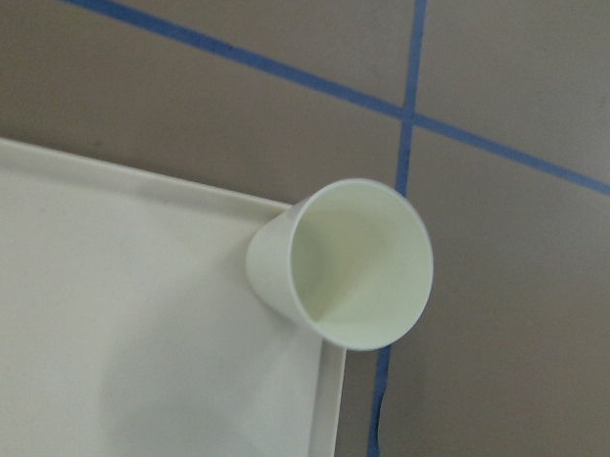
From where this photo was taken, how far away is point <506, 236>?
Approximately 0.366 metres
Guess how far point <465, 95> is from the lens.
Approximately 0.358 metres
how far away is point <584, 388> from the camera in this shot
Approximately 0.393 metres
